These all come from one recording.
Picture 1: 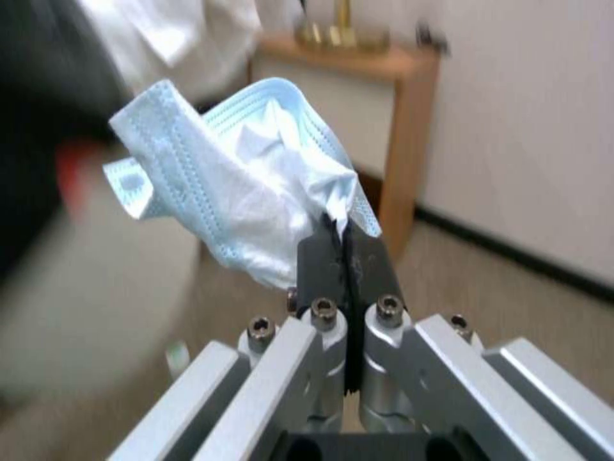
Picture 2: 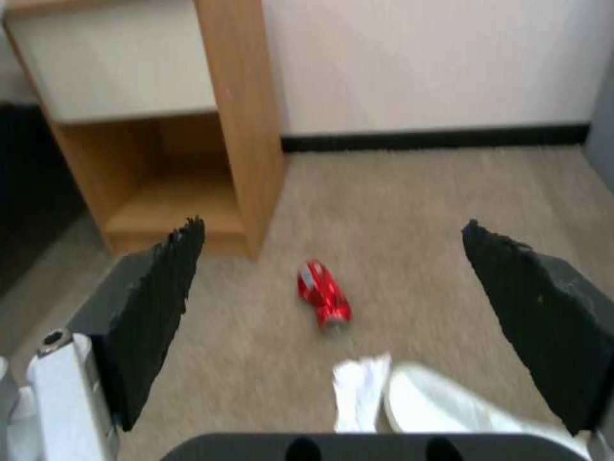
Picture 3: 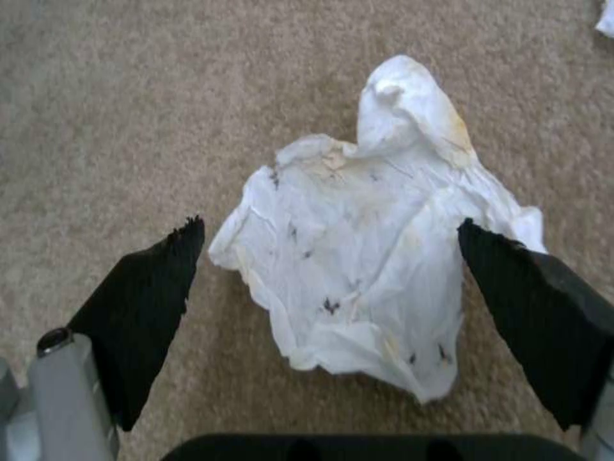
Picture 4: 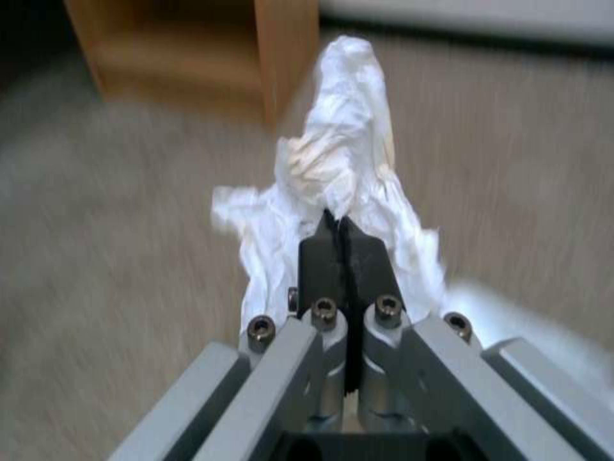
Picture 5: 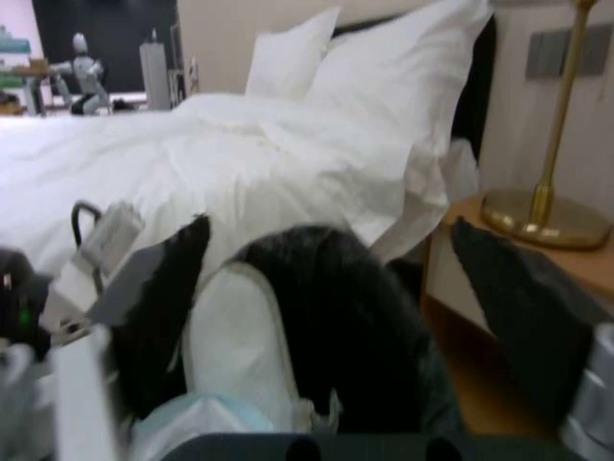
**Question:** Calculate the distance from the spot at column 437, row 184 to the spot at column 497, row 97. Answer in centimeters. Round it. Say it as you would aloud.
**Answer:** Forty-eight centimetres

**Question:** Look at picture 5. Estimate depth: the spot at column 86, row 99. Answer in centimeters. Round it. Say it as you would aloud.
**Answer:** Three hundred sixty-five centimetres

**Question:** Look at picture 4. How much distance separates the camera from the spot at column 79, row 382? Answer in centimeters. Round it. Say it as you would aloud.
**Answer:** Thirty-two centimetres

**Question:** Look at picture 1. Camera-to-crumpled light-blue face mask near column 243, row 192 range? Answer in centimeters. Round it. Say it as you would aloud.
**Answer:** Thirteen centimetres

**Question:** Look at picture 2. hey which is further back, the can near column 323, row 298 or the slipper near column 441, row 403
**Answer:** The can

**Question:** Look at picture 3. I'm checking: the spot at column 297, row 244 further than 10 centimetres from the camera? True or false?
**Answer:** True

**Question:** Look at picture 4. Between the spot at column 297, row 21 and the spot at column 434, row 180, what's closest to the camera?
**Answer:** The spot at column 434, row 180

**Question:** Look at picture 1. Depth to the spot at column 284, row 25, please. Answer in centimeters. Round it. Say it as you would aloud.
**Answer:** Ninety-five centimetres

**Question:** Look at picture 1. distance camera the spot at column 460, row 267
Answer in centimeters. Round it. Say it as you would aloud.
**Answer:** Ninety-four centimetres

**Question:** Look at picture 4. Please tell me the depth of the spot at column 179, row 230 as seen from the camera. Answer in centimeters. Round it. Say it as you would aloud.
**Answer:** Forty-four centimetres

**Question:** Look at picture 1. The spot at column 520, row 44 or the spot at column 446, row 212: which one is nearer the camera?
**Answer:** The spot at column 520, row 44

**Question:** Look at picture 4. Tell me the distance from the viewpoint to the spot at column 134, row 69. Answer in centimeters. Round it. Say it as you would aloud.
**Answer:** Fifty-nine centimetres

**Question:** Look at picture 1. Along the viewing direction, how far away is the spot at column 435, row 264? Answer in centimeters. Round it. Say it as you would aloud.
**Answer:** Ninety-five centimetres

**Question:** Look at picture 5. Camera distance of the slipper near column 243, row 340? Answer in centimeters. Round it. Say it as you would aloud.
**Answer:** Twenty-four centimetres

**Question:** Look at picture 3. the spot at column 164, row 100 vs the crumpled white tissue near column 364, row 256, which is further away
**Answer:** The spot at column 164, row 100

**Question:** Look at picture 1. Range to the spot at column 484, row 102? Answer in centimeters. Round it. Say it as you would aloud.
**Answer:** Eighty-four centimetres

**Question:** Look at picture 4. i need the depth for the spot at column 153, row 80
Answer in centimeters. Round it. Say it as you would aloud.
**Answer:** Fifty-nine centimetres

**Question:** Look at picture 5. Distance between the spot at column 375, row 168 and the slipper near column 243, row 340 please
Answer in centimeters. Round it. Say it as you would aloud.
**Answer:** Forty-five centimetres

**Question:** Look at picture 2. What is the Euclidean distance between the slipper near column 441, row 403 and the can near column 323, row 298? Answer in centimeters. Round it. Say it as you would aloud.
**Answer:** Twenty-three centimetres

